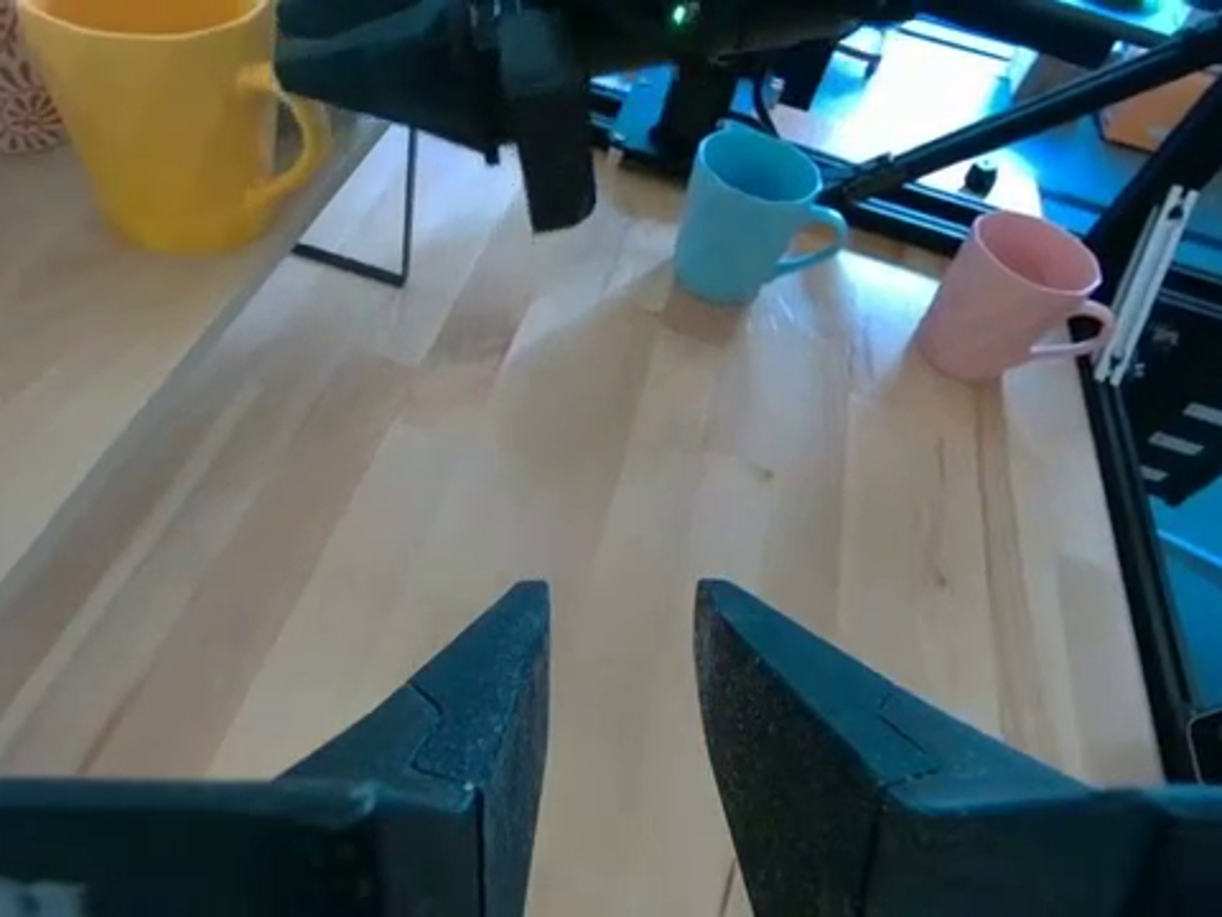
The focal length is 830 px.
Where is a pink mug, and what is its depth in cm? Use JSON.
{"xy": [1024, 271], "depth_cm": 60.4}
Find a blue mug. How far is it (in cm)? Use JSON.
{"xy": [742, 164], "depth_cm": 60.6}
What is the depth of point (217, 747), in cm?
37.5
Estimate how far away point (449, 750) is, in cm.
6.3
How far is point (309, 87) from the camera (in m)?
0.286
